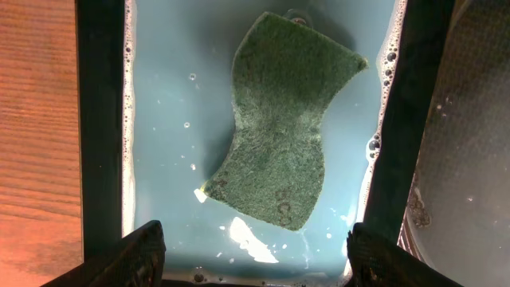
how much to nudge the hand left or right for the green sponge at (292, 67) Answer: 0.020 m right
Along the gripper's pointing direction, how far is the fingertip plane from the green sponge? Answer: about 0.075 m
